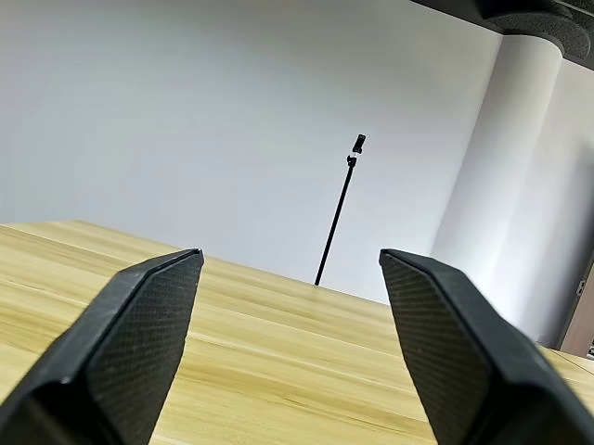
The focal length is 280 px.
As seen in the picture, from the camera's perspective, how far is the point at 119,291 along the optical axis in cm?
6.4

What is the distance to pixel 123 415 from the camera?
0.199 feet

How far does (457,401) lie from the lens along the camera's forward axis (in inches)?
2.43

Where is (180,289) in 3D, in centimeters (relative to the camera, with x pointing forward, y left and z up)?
(8.6, 3.5, -1.5)

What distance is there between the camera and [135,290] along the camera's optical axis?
0.06 m

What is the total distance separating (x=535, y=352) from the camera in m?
0.05

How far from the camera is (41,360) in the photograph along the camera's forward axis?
0.167ft

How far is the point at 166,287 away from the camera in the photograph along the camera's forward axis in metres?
0.08

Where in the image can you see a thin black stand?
(340,209)

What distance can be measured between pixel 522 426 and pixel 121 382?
0.08 metres

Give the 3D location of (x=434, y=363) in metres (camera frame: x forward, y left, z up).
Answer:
(0.068, -0.033, -0.030)

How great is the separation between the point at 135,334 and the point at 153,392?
0.02 meters

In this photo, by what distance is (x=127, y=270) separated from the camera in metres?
0.07
